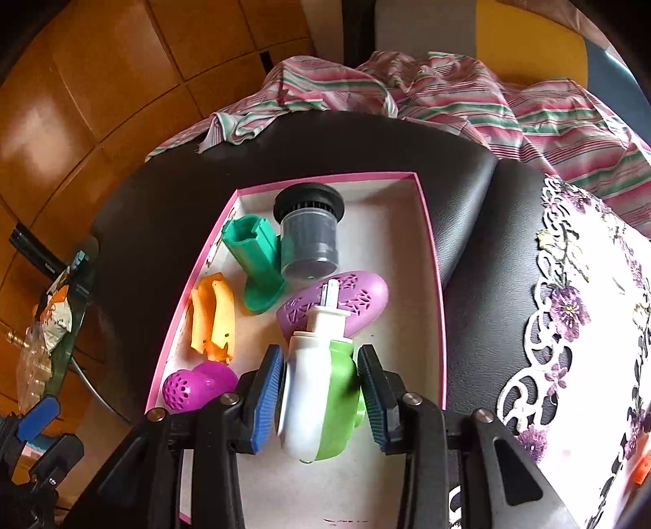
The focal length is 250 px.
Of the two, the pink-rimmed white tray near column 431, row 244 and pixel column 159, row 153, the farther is pixel column 159, row 153.
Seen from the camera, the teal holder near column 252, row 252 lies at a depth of 16.7 cm.
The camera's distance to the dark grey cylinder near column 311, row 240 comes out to 16.8 cm.
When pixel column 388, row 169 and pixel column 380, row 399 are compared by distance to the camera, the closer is pixel column 380, row 399.
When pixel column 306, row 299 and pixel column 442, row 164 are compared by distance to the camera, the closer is pixel column 306, row 299.
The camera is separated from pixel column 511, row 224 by 18.8 cm.
